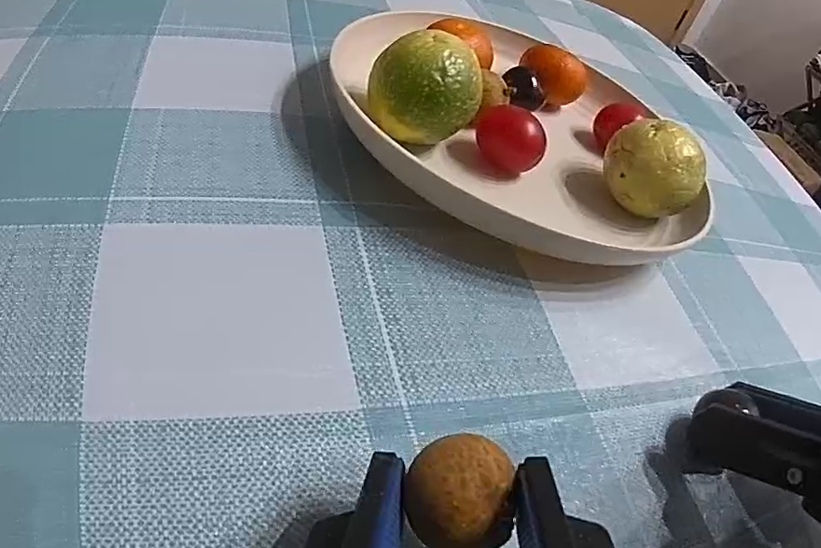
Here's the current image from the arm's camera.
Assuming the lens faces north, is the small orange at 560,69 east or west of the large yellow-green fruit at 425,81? east
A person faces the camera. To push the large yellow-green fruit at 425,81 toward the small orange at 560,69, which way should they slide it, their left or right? left
